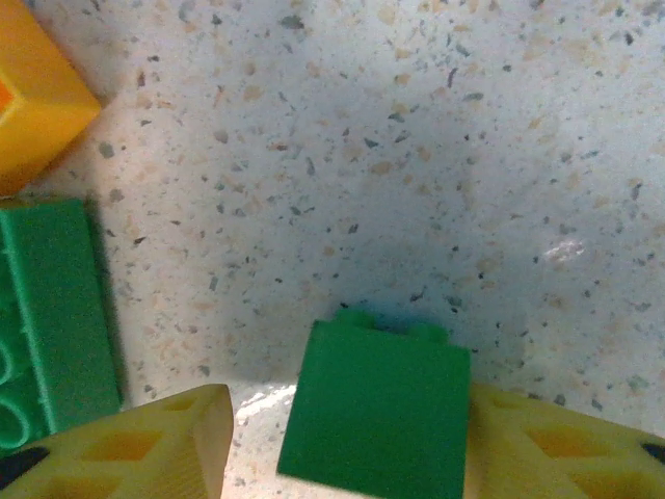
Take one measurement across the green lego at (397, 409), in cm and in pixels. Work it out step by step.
Physical size ≈ 3.1 cm
Edges: (297, 390), (466, 422)
Apparent size = √((466 - 297)² + (422 - 390)²) = 172 px
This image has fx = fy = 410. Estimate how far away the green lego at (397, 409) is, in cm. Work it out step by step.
Distance = focal length × physical size / apparent size = 410 × 3.1 / 172 = 7.4 cm
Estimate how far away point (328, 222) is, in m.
0.087
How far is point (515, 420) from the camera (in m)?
0.071
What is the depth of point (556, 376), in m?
0.088
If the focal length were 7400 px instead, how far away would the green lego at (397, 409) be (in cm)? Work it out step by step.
Distance = focal length × physical size / apparent size = 7400 × 3.1 / 172 = 133.4 cm
